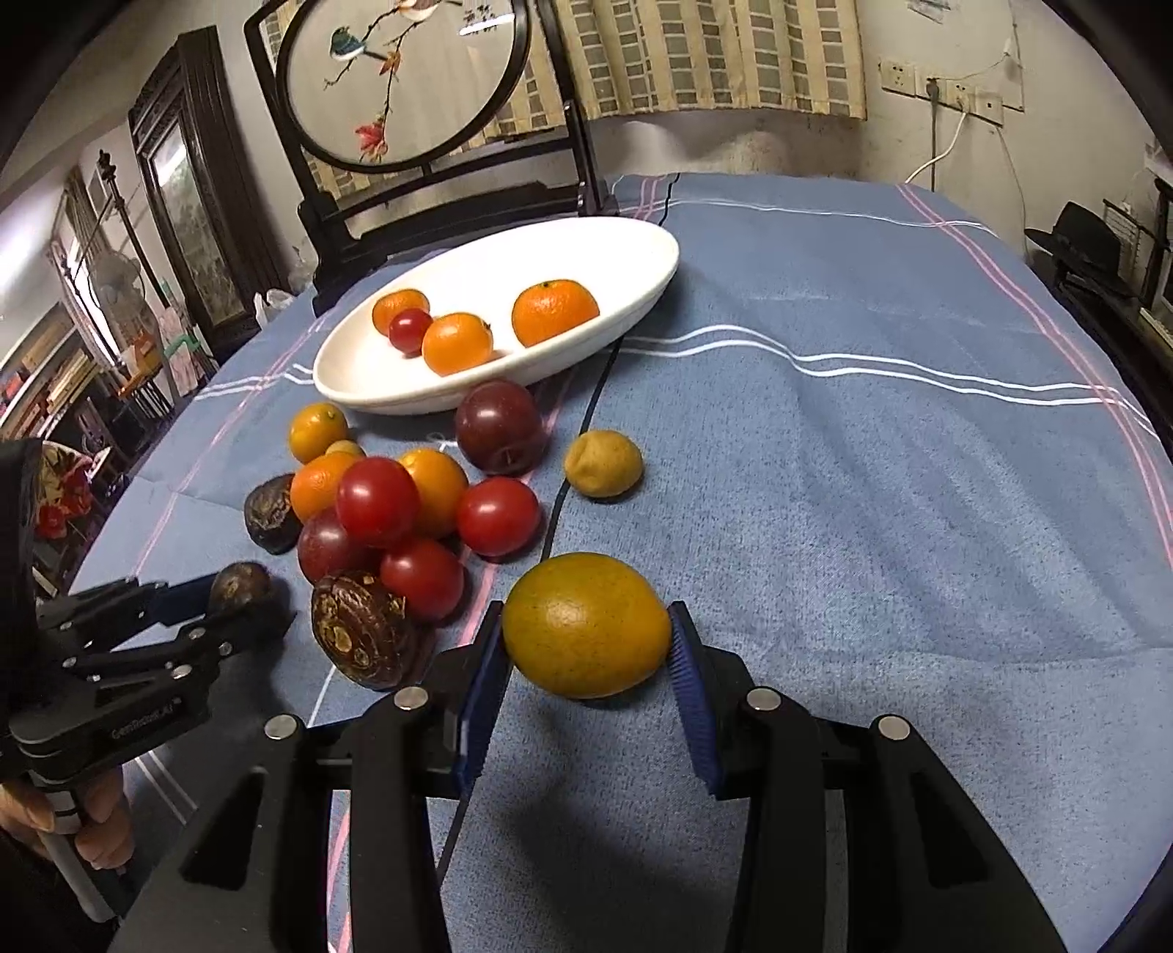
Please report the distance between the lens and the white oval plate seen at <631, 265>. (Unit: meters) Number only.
0.286
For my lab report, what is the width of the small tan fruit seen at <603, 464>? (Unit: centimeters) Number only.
3.0
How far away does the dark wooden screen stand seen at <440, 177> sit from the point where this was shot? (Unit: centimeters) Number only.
36.9
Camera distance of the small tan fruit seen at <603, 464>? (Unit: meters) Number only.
0.162
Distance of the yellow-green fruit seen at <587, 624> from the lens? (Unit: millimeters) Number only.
99
